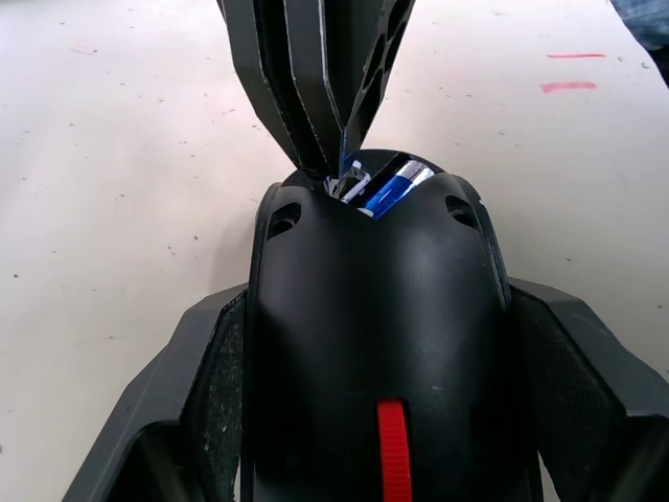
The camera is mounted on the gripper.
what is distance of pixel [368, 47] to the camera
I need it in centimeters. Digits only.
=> 6.5
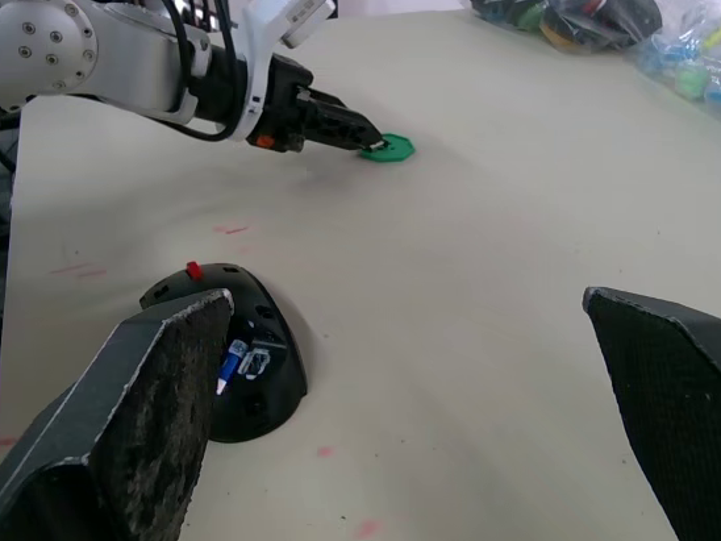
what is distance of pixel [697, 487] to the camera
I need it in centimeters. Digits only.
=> 6.9
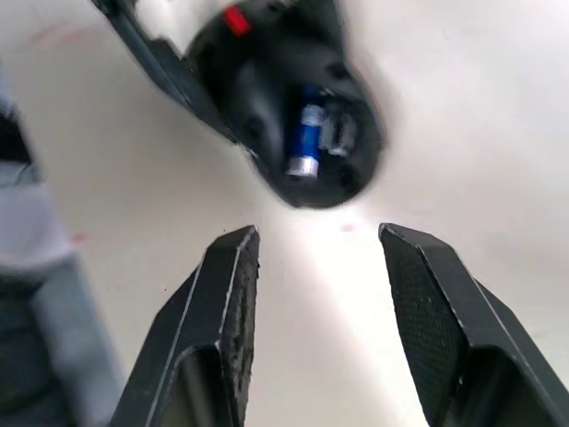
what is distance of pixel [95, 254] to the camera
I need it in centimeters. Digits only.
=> 17.2
